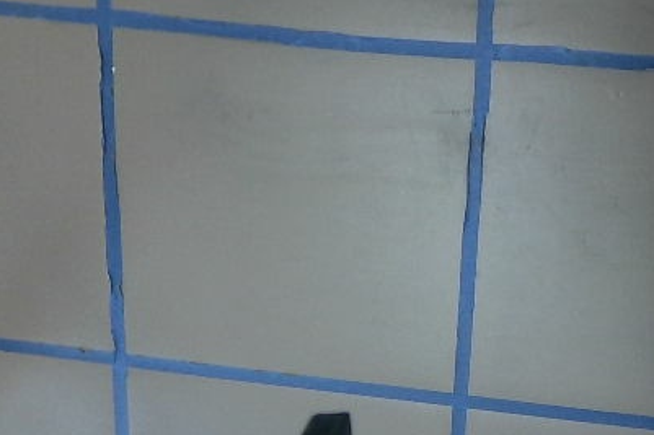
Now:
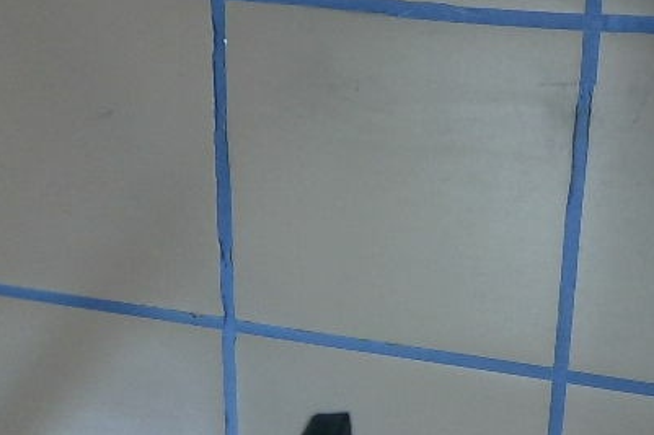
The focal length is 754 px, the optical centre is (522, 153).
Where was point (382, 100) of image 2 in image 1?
[276, 128]
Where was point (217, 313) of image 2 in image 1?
[107, 348]
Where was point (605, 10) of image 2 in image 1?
[496, 40]
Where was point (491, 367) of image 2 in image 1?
[391, 395]
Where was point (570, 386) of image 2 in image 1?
[470, 412]
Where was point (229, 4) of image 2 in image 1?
[117, 32]
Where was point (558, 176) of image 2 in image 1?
[454, 203]
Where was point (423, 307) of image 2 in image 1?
[321, 336]
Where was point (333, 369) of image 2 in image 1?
[230, 402]
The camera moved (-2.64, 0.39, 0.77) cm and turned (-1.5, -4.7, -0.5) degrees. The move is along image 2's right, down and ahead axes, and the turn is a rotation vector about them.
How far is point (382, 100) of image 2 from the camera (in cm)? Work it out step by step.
In image 1: (276, 128)
Lens distortion: small
Corrected for the turn = (276, 128) rotated by (1.5, 4.7, 0.5) degrees = (343, 107)
Parallax in x = 343 - 382 = -39 px
Pixels from centre = 343 - 522 = -179 px
Depth = (focal length · move right - pixels from centre · move ahead) / parallax = (754 · (-2.64) - (-179) · 0.77) / (-39) = (-1990.56 - (-137.83)) / (-39) = -1852.73 / (-39) = 47.5 cm
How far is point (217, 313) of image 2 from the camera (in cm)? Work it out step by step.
In image 1: (107, 348)
Lens distortion: small
Corrected for the turn = (107, 348) rotated by (1.5, 4.7, 0.5) degrees = (185, 317)
Parallax in x = 185 - 217 = -32 px
Pixels from centre = 185 - 522 = -337 px
Depth = (focal length · move right - pixels from centre · move ahead) / parallax = (754 · (-2.64) - (-337) · 0.77) / (-32) = (-1990.56 - (-259.49)) / (-32) = -1731.07 / (-32) = 54.1 cm
